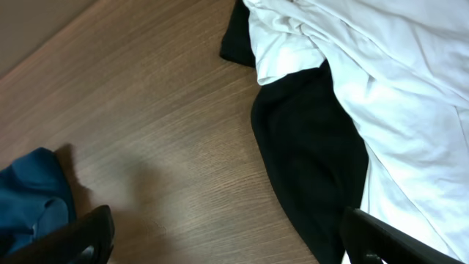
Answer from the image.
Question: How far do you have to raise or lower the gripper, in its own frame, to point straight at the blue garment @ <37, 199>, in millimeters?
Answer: 162 mm down

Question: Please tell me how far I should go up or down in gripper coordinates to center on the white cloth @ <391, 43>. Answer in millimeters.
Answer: 55 mm up

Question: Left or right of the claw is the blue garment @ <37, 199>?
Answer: left

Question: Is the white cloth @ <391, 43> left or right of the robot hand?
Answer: right

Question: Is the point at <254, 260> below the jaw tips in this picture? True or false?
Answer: true

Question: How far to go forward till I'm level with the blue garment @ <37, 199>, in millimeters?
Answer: 199 mm

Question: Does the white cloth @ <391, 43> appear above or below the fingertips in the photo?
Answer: above

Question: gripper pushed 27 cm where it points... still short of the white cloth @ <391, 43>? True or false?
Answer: false

